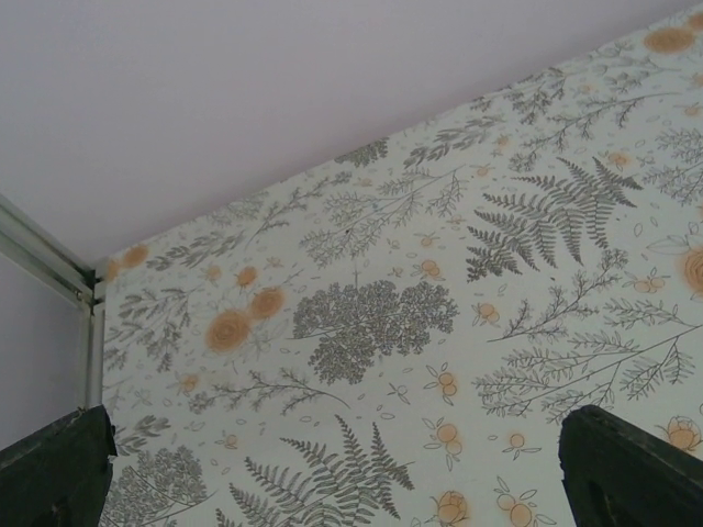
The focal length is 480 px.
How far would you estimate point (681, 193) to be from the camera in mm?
371

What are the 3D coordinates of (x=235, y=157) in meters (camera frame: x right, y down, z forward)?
(-0.116, -0.106, 0.470)

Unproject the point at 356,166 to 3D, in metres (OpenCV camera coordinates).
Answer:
(0.005, -0.097, 0.477)

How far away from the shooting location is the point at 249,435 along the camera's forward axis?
34.5 cm

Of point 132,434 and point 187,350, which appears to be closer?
point 132,434

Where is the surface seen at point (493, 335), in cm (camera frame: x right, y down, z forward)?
(10.1, 5.1, 34.4)

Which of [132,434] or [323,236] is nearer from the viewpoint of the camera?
[132,434]

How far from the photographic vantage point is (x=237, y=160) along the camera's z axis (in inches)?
18.63

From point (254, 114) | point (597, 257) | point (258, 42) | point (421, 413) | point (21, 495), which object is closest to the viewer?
point (21, 495)

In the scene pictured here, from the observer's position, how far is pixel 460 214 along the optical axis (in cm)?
41.1

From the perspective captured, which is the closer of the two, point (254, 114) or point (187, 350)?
point (187, 350)

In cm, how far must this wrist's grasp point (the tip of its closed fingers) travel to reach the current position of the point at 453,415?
24.4

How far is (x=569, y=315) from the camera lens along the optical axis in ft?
1.112

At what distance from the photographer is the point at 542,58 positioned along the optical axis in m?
0.490

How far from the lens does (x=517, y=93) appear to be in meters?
0.478

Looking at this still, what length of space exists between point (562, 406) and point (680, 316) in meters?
0.100

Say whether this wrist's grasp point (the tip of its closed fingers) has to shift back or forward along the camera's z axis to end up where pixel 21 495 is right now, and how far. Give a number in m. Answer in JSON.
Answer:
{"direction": "back", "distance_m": 0.028}

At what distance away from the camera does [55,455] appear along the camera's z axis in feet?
0.244

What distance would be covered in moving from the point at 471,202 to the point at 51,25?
0.356 m

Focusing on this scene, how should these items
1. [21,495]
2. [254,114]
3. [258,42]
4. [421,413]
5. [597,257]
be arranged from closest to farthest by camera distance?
[21,495], [421,413], [597,257], [258,42], [254,114]

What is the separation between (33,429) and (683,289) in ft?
1.668

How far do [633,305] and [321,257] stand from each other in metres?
0.239

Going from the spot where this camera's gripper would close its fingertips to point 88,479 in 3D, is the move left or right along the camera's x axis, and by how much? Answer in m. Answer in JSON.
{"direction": "left", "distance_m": 0.045}

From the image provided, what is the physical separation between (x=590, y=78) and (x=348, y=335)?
0.342 meters

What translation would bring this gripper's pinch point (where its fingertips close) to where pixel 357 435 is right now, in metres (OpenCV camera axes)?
(0.007, 0.084, 0.232)

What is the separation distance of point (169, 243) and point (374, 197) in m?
0.216

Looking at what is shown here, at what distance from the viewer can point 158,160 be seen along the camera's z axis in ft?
1.463
